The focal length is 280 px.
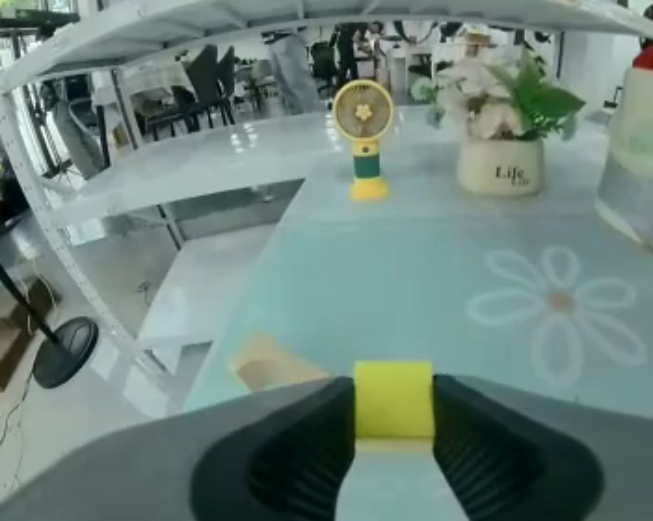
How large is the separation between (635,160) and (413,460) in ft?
1.177

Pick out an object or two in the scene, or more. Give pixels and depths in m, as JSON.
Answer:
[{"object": "small yellow block", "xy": [395, 400], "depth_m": 0.098}, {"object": "tan block", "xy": [278, 371], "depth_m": 0.170}]

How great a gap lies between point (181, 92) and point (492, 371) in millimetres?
2076

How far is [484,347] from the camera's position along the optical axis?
0.561 feet

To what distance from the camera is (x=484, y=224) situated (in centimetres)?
28.3

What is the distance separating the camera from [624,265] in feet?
0.598

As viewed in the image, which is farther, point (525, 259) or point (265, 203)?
point (265, 203)

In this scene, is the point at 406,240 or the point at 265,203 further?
the point at 265,203

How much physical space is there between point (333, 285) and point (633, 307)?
26.9 cm

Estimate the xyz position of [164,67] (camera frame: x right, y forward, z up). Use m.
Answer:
(-1.039, 1.437, 1.121)

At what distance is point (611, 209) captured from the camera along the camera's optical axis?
227 mm

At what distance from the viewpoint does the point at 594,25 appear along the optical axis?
466 mm

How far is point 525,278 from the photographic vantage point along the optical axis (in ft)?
0.682

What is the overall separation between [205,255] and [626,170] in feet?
4.537

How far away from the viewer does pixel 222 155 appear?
2.356 ft

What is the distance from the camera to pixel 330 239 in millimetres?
313

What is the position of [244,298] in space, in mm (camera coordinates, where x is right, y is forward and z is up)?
(-74, 258, -34)

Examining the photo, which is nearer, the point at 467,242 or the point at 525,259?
the point at 525,259
